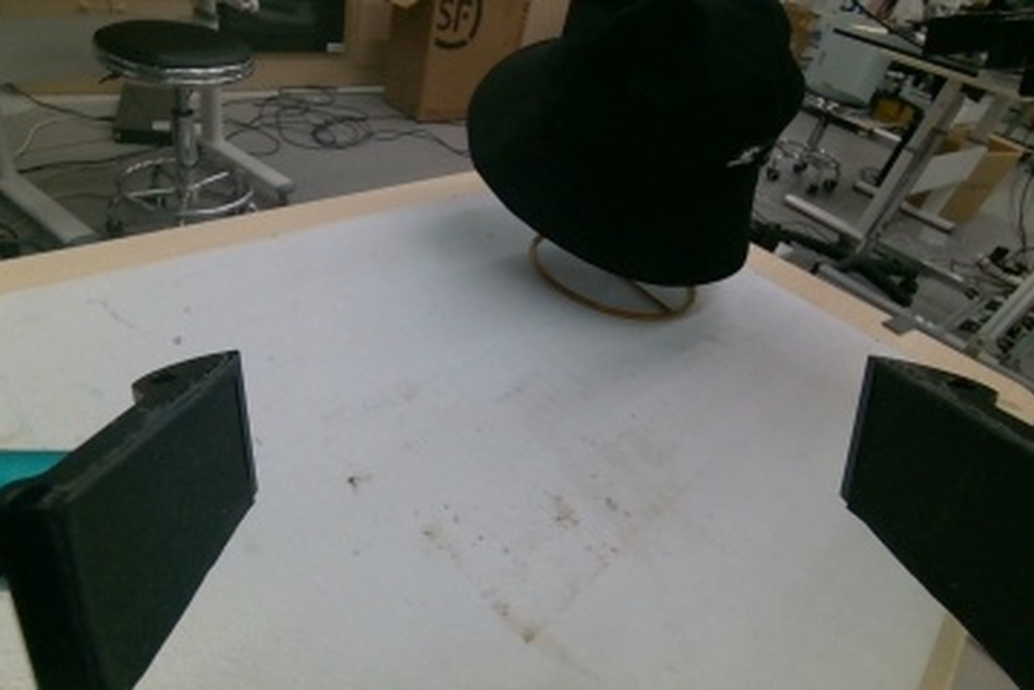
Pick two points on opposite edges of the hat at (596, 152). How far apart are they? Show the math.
Physical span ≈ 23.1 cm
Edge pixels: (469, 152), (768, 152)
Span in the image = 768 − 469 = 299 px
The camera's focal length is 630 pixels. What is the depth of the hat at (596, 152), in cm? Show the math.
Depth = focal length × physical span / span in the image = 630 × 23.1 / 299 = 48.7 cm
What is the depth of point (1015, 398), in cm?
55.2
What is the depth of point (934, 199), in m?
2.965
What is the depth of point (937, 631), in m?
0.331
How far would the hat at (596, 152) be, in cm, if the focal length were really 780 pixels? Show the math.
Depth = focal length × physical span / span in the image = 780 × 23.1 / 299 = 60.3 cm
